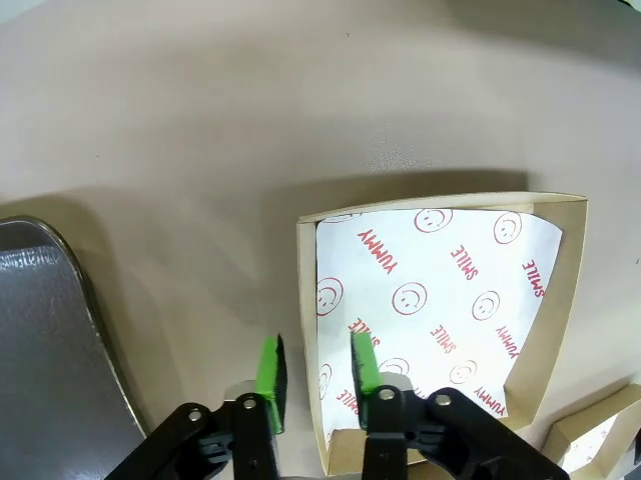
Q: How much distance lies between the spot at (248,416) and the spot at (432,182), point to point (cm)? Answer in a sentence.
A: A string stretched from the spot at (248,416) to the spot at (432,182) would measure 12.0 cm.
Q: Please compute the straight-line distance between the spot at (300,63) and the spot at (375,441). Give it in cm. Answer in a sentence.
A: A straight line from the spot at (300,63) to the spot at (375,441) would be 13.5 cm long.
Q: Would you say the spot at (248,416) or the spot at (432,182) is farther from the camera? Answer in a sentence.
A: Of the spot at (248,416) and the spot at (432,182), the more distant from the viewpoint is the spot at (432,182).
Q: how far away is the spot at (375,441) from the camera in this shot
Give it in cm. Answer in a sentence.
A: The z-distance from the camera to the spot at (375,441) is 8.0 cm.
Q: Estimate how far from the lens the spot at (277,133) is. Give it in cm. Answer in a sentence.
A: The z-distance from the camera to the spot at (277,133) is 14.2 cm.
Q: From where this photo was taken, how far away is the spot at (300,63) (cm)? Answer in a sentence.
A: The distance between the lens and the spot at (300,63) is 13.4 cm.
